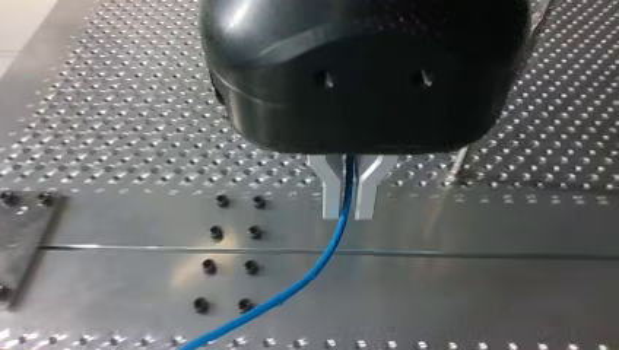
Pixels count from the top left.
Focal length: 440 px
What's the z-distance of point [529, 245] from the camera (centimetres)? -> Approx. 34.4 centimetres
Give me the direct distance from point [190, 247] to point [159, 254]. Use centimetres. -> Approx. 2.3 centimetres
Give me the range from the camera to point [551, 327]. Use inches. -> Approx. 11.9 inches
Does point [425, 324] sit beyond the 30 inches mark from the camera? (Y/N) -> N
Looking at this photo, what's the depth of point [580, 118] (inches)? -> Approx. 17.1 inches
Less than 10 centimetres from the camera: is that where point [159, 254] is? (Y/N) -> N
